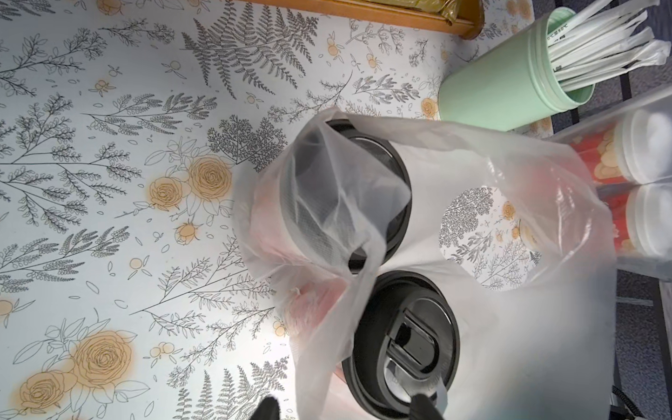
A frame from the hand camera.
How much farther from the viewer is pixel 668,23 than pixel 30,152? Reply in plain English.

Behind pixel 30,152, at a greater camera distance, sits pixel 668,23, by 26 centimeters.

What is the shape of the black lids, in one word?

Round

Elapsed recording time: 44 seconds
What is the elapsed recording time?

44 seconds

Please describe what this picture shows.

Two cups with black lids sit in a translucent plastic bag on a floral-patterned surface, near a light green container of wrapped straws and some red and white containers.

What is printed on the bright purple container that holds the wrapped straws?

The container is light green, not purple.

